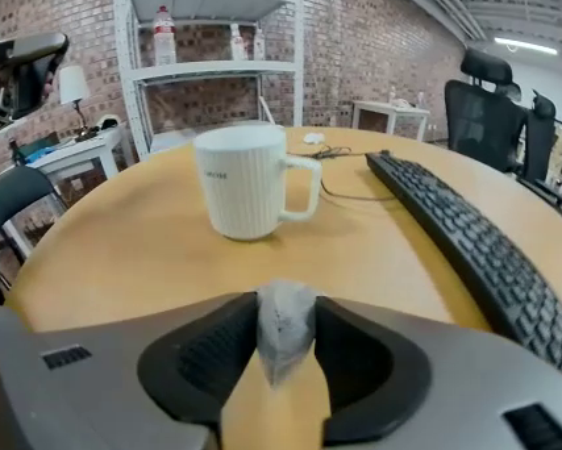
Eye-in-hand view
> At which pixel can you see the cup, and how far away, in centimeters?
(x=245, y=182), 16.8 centimetres
> If I'm looking through this camera, how far away is pixel (x=300, y=111)? Tell me briefly.
In camera coordinates, pixel (x=300, y=111) has a depth of 109.0 centimetres.
> which one is more distant pixel (x=378, y=124) or pixel (x=325, y=42)
Tell me briefly.
From the camera's viewpoint, the farther of pixel (x=378, y=124) and pixel (x=325, y=42) is pixel (x=378, y=124).
